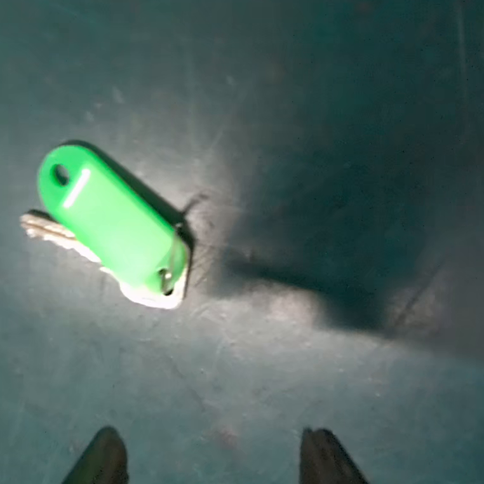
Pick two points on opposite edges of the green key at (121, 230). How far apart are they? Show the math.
Real size ~ 5.0 cm
Edges: (37, 177), (186, 272)
Apparent size = sqrt((186 - 37)**2 + (272 - 177)**2) = 177 px
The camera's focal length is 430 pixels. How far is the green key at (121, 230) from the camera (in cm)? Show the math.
Depth = focal length * real size / apparent size = 430 * 5.0 / 177 = 12.1 cm
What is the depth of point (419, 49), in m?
0.092
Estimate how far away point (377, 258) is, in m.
0.109
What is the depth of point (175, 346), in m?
0.134
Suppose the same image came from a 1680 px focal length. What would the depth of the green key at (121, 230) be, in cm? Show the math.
Depth = focal length * real size / apparent size = 1680 * 5.0 / 177 = 47.5 cm
